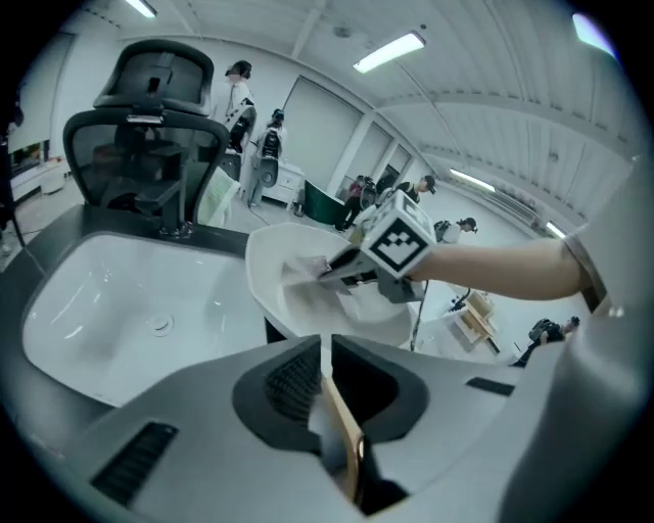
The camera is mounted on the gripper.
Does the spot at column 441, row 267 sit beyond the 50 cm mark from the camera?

No.

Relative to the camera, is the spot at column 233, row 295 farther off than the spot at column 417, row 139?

No.

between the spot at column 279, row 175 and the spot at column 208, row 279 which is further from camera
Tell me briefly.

the spot at column 279, row 175

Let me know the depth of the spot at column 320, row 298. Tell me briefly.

Looks like 29.5 cm.

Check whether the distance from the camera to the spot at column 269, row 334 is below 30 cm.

Yes.

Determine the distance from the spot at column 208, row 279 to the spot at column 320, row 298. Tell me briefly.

Approximately 22.4 cm.

